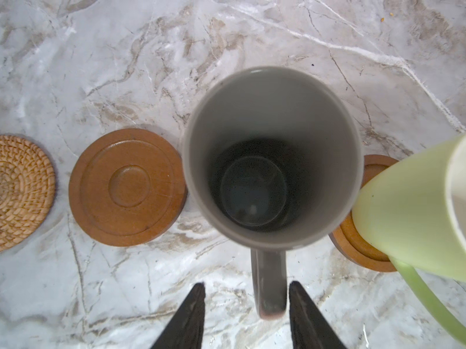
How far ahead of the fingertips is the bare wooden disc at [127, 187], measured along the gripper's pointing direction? around 11.2cm
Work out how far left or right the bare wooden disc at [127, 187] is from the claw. left 11.5cm
